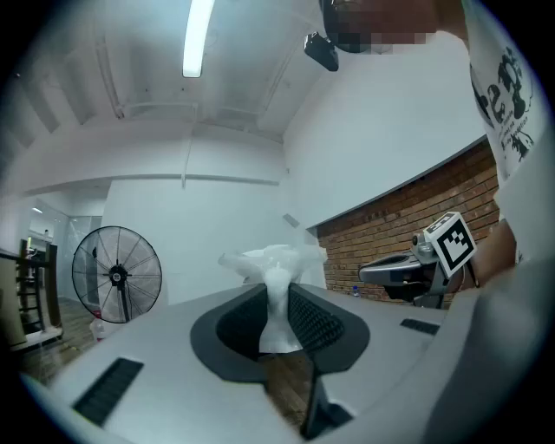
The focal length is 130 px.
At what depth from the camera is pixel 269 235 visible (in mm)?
1793

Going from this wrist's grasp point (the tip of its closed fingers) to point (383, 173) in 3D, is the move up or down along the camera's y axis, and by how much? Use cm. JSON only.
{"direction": "up", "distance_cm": 43.8}

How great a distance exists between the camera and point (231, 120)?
2.036 meters

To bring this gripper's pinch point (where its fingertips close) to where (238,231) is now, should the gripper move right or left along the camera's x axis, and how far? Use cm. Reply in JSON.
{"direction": "left", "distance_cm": 52.0}

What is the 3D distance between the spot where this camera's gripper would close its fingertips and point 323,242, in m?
1.800

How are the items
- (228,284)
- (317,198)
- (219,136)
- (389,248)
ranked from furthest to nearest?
1. (219,136)
2. (317,198)
3. (228,284)
4. (389,248)

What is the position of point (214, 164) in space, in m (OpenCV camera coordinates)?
(-0.924, -0.815, 1.720)

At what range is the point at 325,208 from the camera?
1.501m

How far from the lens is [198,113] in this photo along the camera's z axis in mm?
1707

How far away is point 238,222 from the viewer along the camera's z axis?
1.681 meters

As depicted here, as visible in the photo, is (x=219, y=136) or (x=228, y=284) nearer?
(x=228, y=284)

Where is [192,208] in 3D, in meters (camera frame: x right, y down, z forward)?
(-1.078, -0.145, 1.489)

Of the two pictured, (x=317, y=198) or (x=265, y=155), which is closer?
(x=317, y=198)

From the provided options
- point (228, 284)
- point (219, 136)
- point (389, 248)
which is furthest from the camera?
point (219, 136)

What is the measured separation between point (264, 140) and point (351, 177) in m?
1.804

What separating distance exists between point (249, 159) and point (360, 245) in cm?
199.0

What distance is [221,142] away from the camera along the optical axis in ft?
6.144

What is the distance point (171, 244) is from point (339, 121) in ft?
7.947

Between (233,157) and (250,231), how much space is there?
1.189 meters

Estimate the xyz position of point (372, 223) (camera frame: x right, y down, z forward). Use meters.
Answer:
(0.942, 0.034, 1.136)

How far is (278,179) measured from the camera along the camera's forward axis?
208.1cm

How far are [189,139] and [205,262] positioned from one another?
1.919 metres

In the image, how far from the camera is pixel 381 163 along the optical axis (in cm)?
88.4

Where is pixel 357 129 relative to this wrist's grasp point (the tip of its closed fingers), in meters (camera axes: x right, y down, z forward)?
(0.795, -0.964, 0.930)

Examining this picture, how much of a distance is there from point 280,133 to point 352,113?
5.472ft

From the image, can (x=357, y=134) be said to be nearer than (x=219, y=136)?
Yes

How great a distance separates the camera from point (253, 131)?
2.197 m
